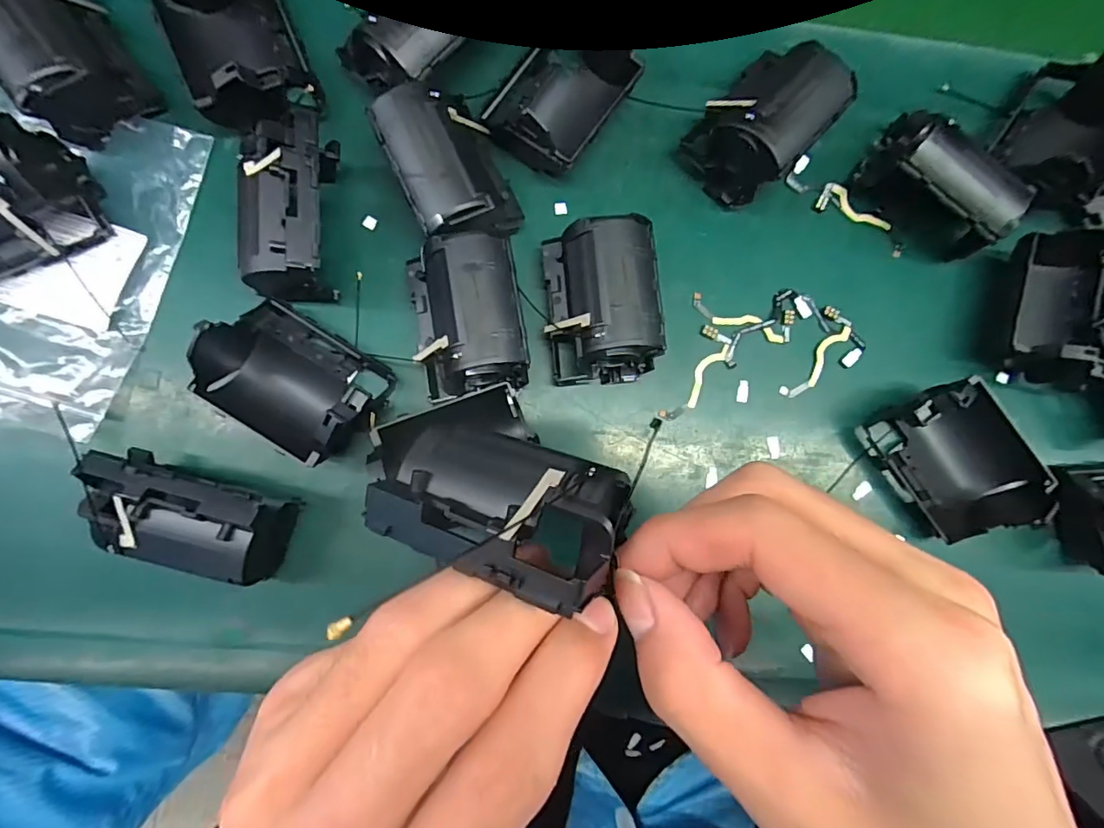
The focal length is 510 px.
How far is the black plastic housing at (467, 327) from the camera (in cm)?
23.6
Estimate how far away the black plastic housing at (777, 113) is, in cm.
25.4
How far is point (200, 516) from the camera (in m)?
0.195
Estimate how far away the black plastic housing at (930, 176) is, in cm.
25.8
